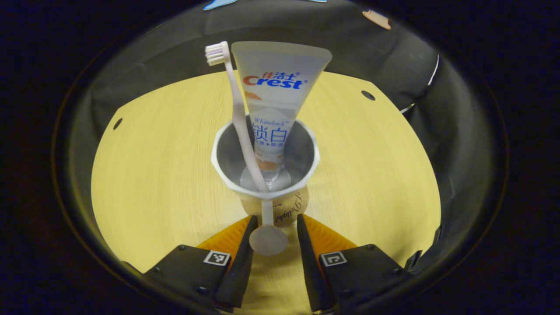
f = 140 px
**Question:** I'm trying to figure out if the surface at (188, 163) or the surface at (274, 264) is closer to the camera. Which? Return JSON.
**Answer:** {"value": "surface at (274, 264)"}

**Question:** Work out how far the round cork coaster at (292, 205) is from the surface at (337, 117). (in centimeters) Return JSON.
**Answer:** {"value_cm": 26}

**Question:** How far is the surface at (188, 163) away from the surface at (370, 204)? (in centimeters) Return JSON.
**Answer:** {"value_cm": 34}

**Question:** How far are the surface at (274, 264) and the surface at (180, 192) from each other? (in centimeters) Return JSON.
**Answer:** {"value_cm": 20}

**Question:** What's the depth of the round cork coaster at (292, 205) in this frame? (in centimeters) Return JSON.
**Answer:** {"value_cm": 20}

